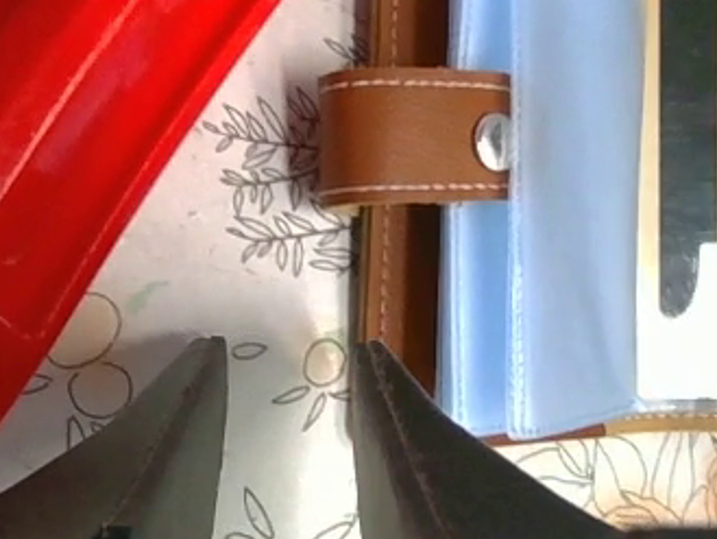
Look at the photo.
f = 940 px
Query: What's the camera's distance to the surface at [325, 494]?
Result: Approx. 16.3 centimetres.
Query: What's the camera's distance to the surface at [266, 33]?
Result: Approx. 15.6 centimetres.
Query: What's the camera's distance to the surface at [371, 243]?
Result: Approx. 15.8 centimetres.
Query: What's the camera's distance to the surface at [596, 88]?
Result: Approx. 17.1 centimetres.
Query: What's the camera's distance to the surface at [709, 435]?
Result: Approx. 21.2 centimetres.
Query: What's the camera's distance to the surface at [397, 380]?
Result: Approx. 12.2 centimetres.
